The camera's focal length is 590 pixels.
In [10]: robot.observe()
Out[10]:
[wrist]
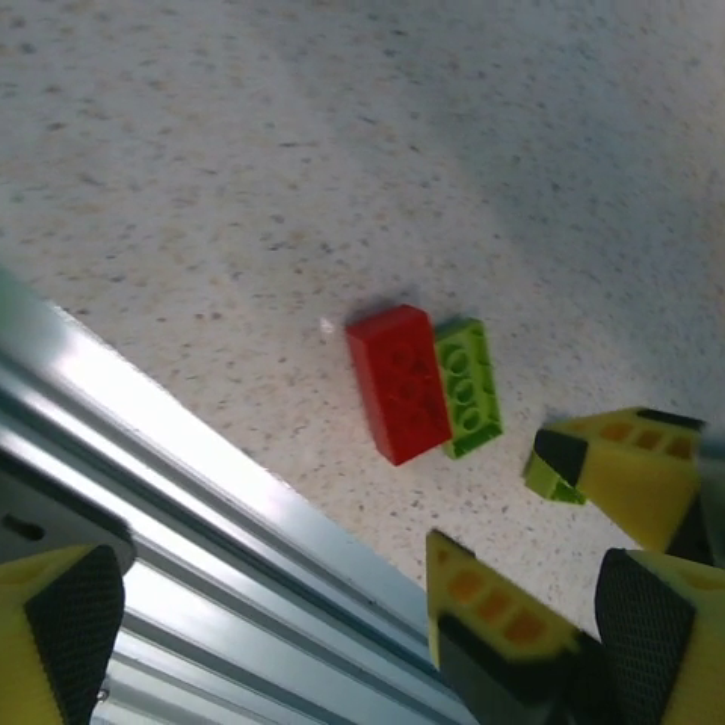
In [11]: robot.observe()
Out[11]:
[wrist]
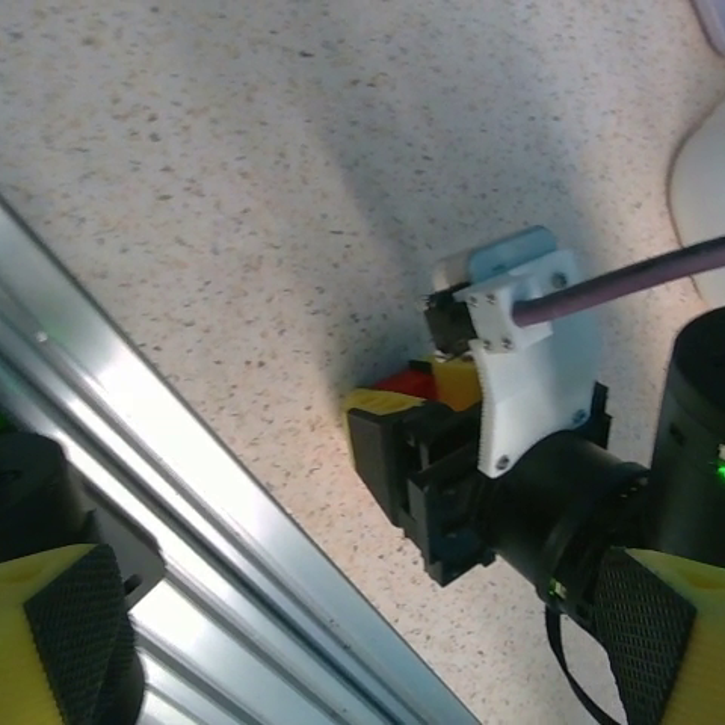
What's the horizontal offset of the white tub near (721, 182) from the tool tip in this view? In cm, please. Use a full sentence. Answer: Measured left/right from the fingertips, the white tub near (721, 182) sits 21.7 cm right.
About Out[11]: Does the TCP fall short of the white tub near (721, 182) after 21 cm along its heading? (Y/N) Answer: Y
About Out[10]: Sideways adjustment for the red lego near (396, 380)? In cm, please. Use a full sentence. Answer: The sideways correction needed to align the end effector with the red lego near (396, 380) is 1.5 cm right.
